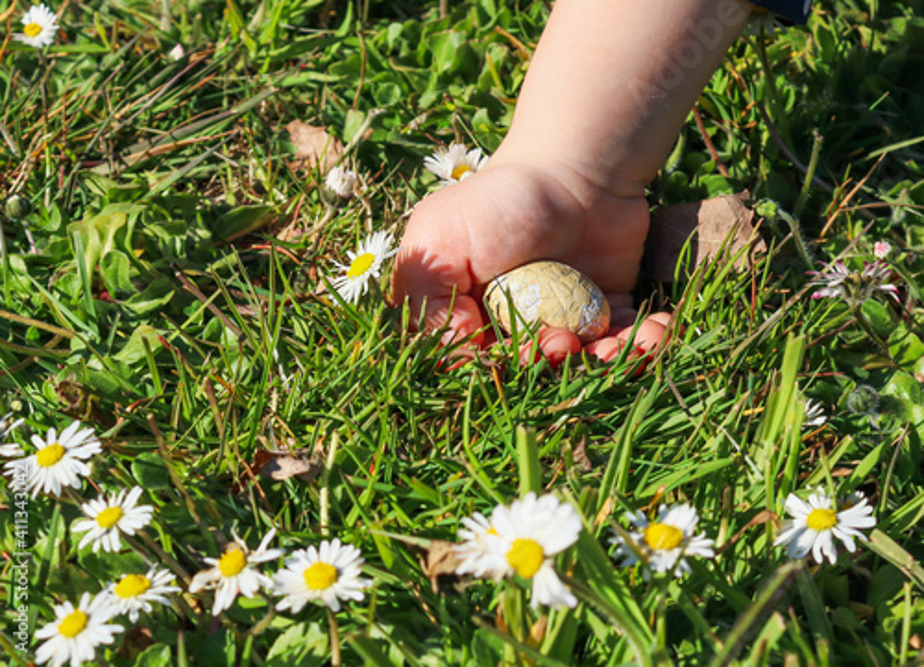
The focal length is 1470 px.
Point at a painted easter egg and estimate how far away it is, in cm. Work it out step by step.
Pixel: (549, 300)
Edges: (486, 289), (608, 311)
Size in the image = sqrt((608 - 486)**2 + (311 - 289)**2) = 124 px
Physical size ~ 3.1 cm
Distance from the camera = focal length * physical size / size in the image = 1470 * 3.1 / 124 = 36.8 cm
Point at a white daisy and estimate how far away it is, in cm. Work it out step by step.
Pixel: (533, 545)
Edges: (527, 494), (542, 603)
Size in the image = sqrt((542 - 527)**2 + (603 - 494)**2) = 110 px
Physical size ~ 2.0 cm
Distance from the camera = focal length * physical size / size in the image = 1470 * 2.0 / 110 = 26.7 cm
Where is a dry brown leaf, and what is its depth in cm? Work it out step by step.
Pixel: (701, 233)
Edges: (645, 252), (753, 217)
Size in the image = sqrt((753 - 645)**2 + (252 - 217)**2) = 114 px
Physical size ~ 3.0 cm
Distance from the camera = focal length * physical size / size in the image = 1470 * 3.0 / 114 = 38.7 cm
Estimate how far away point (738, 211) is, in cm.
39.1
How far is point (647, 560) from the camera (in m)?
0.279
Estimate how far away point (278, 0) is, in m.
0.472
